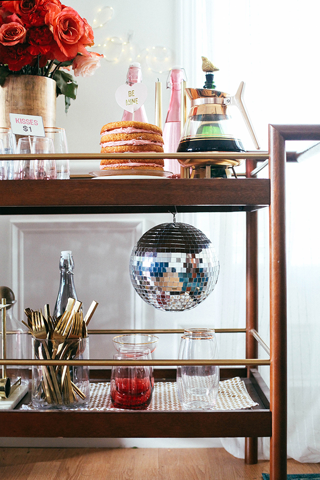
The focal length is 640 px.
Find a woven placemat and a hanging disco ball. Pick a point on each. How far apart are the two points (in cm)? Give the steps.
Woven placemat: at (169, 397), depth: about 142.7 cm
Hanging disco ball: at (174, 266), depth: about 133.3 cm
Gap across the image: about 29.4 cm
Depth gap = 142.7 - 133.3 = 9.4 cm
Total distance = sqrt(gap across the image^2 + depth gap^2) = sqrt(29.4^2 + 9.4^2) = 30.9 cm
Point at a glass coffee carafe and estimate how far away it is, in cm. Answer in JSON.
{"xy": [213, 127], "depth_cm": 132.3}
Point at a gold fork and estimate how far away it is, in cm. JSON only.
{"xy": [42, 336], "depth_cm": 136.8}
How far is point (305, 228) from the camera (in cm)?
171.8
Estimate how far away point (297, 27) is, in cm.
171.1
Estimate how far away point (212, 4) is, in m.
1.714
